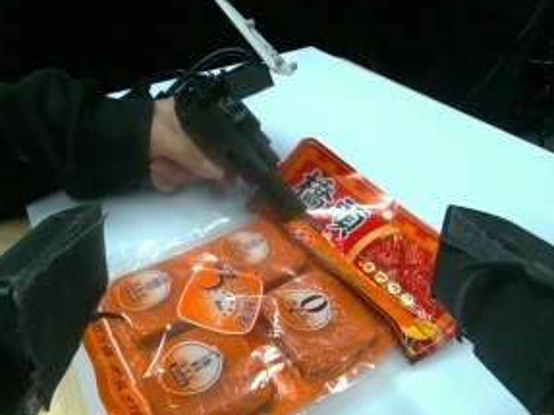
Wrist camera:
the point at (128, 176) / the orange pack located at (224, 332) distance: 184 mm.
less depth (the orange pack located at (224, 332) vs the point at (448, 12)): The orange pack located at (224, 332).
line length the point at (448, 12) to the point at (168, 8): 885 mm.
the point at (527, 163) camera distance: 460 mm.
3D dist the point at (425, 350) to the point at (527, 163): 284 mm.
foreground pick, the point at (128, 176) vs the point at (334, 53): The point at (128, 176).
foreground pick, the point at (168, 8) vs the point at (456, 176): The point at (456, 176).
